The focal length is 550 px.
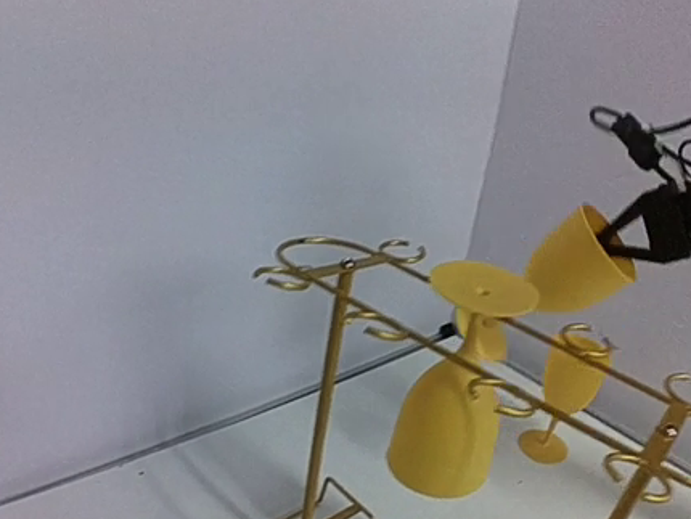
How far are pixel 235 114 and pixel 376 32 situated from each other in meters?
0.220

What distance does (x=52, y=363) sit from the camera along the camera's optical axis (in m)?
0.518

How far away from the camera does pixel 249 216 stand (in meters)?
0.634

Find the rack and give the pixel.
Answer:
(330, 389)

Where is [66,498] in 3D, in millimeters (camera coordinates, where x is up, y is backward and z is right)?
(-262, -522, -319)

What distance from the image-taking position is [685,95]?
65.2 centimetres

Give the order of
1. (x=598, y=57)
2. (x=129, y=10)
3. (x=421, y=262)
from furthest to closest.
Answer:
(x=421, y=262) → (x=598, y=57) → (x=129, y=10)

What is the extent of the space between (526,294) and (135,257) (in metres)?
0.394

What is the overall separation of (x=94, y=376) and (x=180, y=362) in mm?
113

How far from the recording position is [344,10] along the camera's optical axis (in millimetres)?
611

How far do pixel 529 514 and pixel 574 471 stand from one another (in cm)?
12.4

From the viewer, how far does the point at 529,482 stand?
64.2 cm

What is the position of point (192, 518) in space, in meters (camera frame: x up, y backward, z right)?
(-0.277, -0.533, -0.170)

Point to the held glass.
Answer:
(576, 261)

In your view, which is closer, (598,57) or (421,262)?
(598,57)

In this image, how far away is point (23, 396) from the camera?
0.503 m

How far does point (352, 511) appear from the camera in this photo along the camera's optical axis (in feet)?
1.735

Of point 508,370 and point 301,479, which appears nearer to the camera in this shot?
point 301,479

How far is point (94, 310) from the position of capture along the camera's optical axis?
1.760 feet
